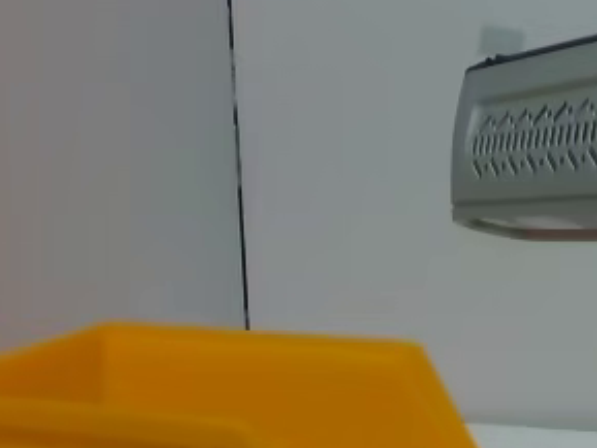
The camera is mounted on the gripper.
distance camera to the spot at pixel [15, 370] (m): 0.603
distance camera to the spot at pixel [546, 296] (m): 0.859
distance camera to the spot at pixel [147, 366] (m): 0.645
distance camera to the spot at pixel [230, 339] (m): 0.619
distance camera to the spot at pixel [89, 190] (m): 0.761
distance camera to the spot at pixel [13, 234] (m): 0.698
